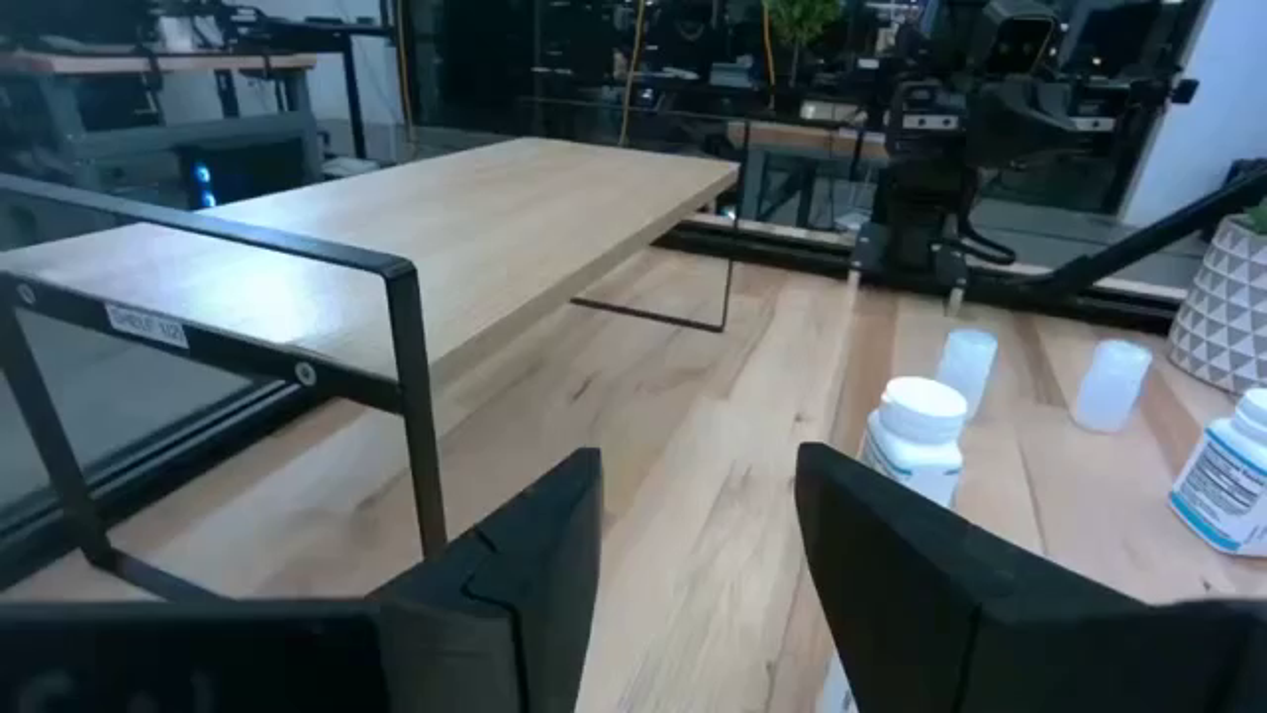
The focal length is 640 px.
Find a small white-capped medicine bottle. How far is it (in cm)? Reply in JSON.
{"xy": [913, 452], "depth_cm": 31.5}
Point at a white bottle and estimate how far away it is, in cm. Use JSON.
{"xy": [1216, 496], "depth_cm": 35.5}
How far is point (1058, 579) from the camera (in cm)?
6.1
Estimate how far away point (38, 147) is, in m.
2.415
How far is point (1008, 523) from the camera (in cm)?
36.7
